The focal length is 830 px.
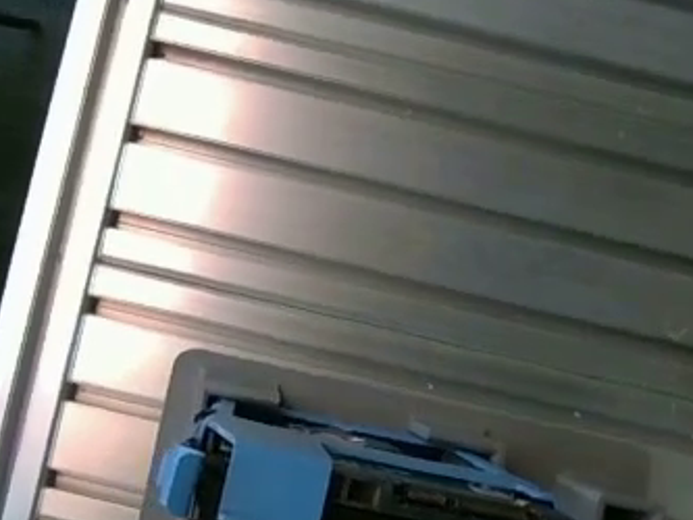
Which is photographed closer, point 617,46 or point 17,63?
point 617,46

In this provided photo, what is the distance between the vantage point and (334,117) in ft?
1.221

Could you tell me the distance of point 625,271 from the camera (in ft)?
1.255

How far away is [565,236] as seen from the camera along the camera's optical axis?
0.381 metres

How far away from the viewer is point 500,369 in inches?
14.71

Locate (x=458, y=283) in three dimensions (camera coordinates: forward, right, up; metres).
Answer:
(0.373, 0.049, -0.011)

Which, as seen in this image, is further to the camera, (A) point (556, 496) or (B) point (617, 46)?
(B) point (617, 46)

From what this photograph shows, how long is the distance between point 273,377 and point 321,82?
133 millimetres

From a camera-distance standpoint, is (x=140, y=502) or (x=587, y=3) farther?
(x=587, y=3)

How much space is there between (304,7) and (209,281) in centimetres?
13.0

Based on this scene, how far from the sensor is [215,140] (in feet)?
1.201

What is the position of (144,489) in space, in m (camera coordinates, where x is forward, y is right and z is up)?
(0.347, -0.087, -0.100)

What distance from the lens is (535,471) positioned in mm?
367

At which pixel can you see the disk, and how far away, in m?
(383,491), 0.213 m

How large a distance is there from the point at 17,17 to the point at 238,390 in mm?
954

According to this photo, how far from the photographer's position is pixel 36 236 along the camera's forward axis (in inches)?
13.91

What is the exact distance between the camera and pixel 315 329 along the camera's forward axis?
0.365 meters

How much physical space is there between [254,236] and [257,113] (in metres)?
0.055
